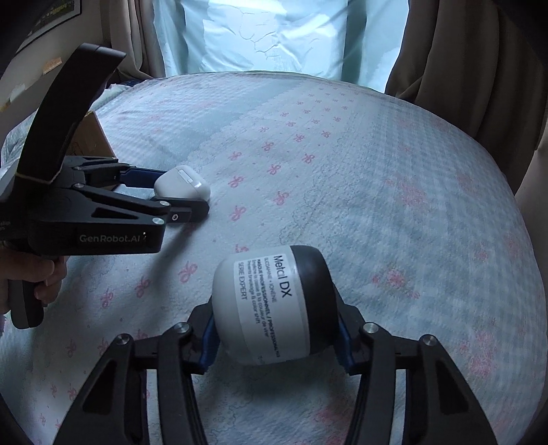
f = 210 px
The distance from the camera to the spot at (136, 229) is 8.4 cm.
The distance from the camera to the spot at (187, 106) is 32.2 cm.
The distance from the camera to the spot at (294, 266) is 7.7 cm.
